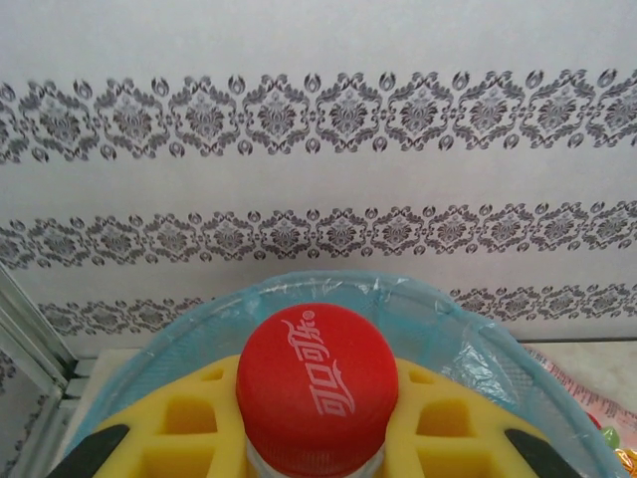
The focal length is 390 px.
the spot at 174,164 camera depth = 35.3 cm
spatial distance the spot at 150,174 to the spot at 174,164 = 2.6 cm
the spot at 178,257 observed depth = 43.2 cm
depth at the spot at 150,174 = 35.9 cm
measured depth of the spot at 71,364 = 55.1 cm
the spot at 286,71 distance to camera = 30.1 cm
